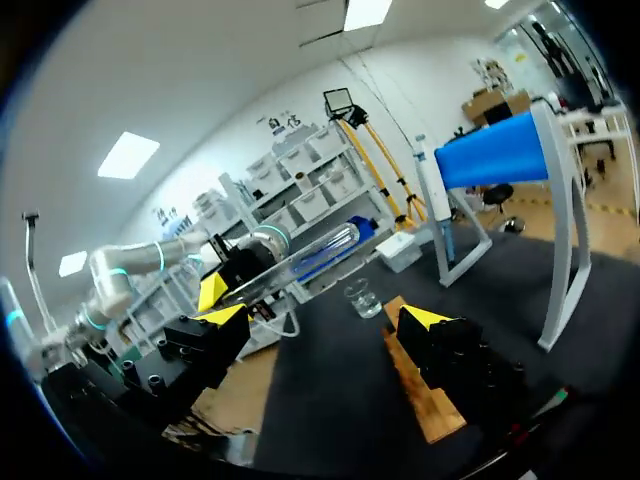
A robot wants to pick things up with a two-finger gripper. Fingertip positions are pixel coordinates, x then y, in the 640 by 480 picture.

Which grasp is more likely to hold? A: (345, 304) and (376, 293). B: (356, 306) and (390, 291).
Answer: A

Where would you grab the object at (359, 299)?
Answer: [[347, 306], [376, 287]]

